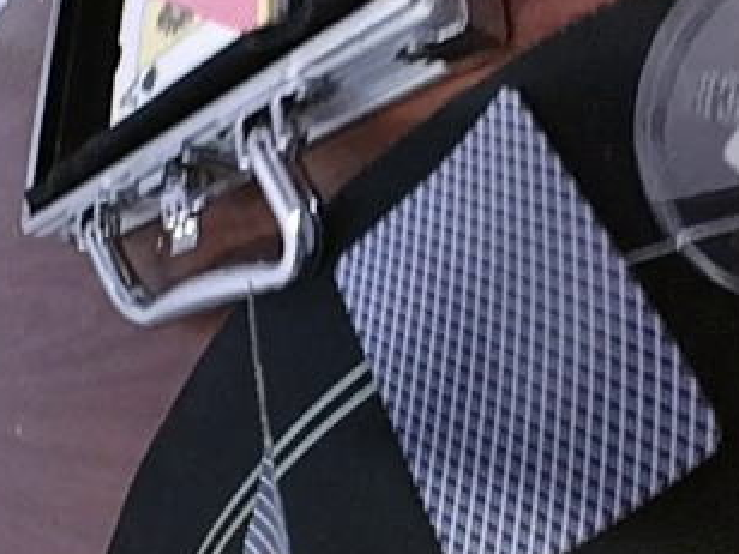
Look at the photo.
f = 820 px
Question: What's the distance from my viewpoint to the point at (548, 37)?
Answer: Roughly 16.4 cm

Question: What's the distance from my viewpoint to the point at (27, 80)?
Answer: Roughly 43.7 cm

Question: What's the distance from my viewpoint to the point at (58, 401)?
Answer: Roughly 31.9 cm

Question: What's the distance from my viewpoint to the point at (548, 56)?
Answer: Roughly 16.0 cm

Question: What's the distance from my viewpoint to the point at (452, 284)?
Answer: Roughly 16.9 cm

Question: What's the distance from my viewpoint to the point at (605, 51)?
Answer: Roughly 14.9 cm

Question: depth of the point at (481, 329)
Answer: Roughly 16.2 cm

